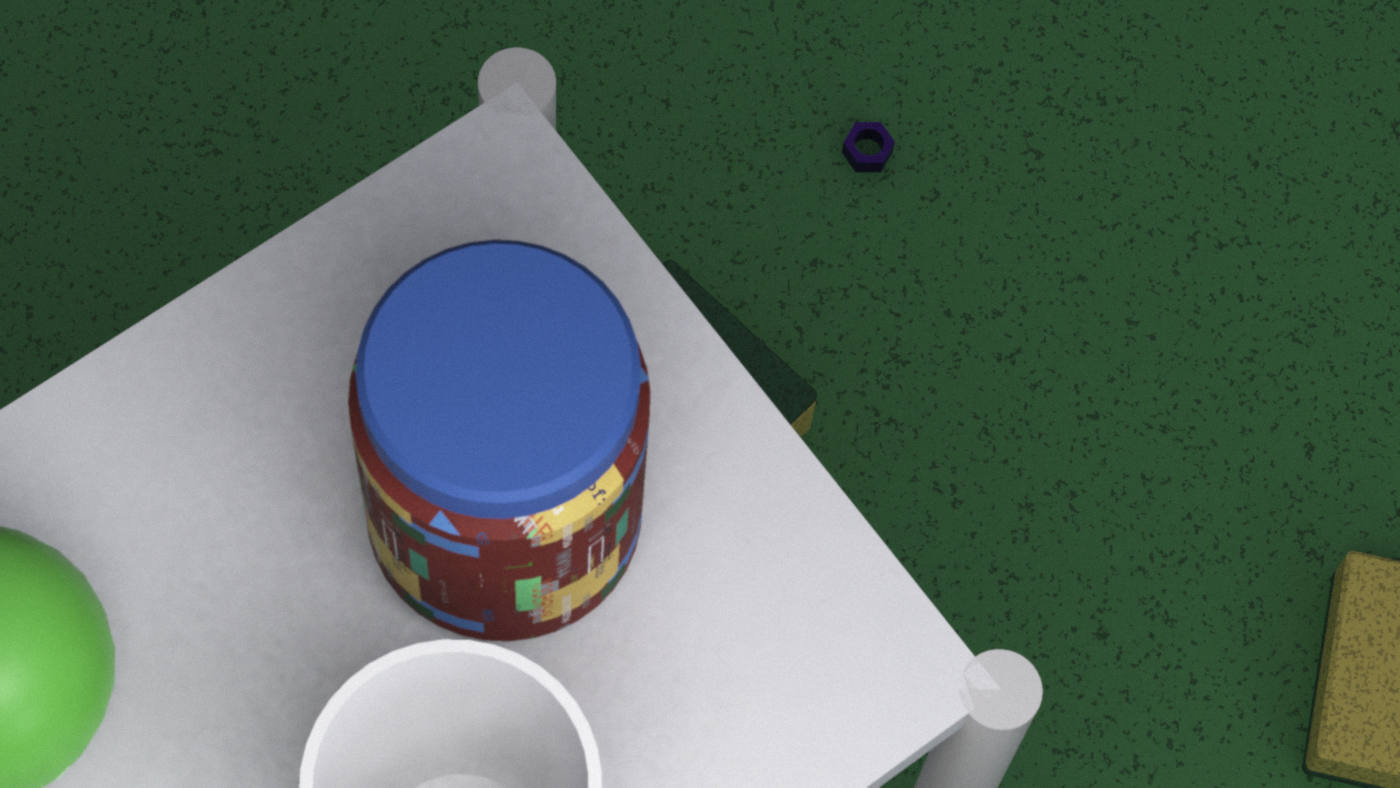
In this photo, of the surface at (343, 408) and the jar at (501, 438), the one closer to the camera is the jar at (501, 438).
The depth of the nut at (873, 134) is 1.36 m.
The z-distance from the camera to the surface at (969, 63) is 1.38 m.
